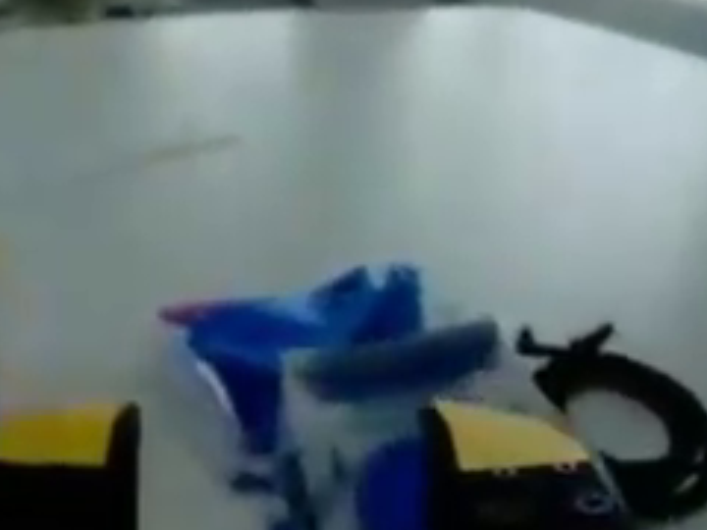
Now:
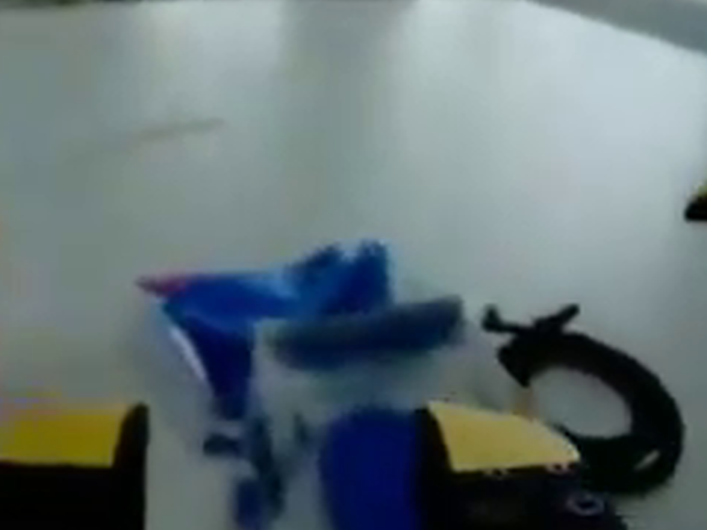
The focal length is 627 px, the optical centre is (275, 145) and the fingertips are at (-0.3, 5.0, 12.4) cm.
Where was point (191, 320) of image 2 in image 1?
[217, 353]
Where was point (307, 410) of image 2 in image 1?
[342, 444]
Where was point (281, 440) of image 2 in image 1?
[316, 476]
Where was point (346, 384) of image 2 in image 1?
[381, 416]
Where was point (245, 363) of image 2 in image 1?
[274, 395]
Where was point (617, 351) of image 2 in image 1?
[653, 371]
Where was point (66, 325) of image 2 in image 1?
[80, 354]
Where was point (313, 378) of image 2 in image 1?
[346, 410]
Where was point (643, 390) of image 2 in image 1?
[681, 410]
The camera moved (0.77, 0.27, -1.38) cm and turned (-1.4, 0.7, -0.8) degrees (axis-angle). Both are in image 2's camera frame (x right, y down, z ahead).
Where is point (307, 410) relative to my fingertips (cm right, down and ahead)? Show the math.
In image 1: (342, 444)
Lens distortion: too large to triangulate
Depth by eye ≈ 24.0 cm
Right of the camera ≈ 1.3 cm
Down from the camera ≈ 10.9 cm
From the fingertips = (right, down, depth) − fingertips = (1.3, 10.9, 24.0) − (-0.3, 5.0, 12.4) = (1.6, 5.9, 11.6) cm
Between the fingers? no
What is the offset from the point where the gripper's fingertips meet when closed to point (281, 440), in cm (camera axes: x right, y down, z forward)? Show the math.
In image 1: (316, 476)
Lens distortion: too large to triangulate
Depth by eye ≈ 22.6 cm
Right of the camera ≈ 0.2 cm
Down from the camera ≈ 11.5 cm
From the fingertips = (right, down, depth) − fingertips = (0.2, 11.5, 22.6) − (-0.3, 5.0, 12.4) = (0.5, 6.5, 10.2) cm
Between the fingers? no
